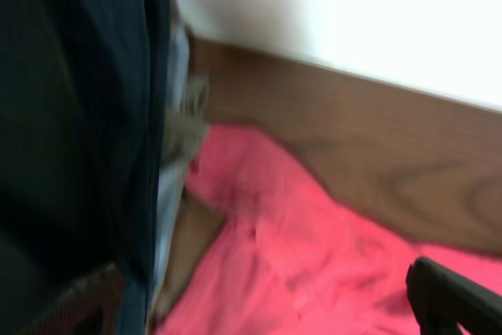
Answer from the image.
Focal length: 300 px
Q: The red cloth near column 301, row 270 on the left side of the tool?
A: No
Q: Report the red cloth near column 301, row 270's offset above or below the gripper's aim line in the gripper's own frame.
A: Down: 113 mm
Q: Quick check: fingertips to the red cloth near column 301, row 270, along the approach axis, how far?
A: Approx. 115 mm
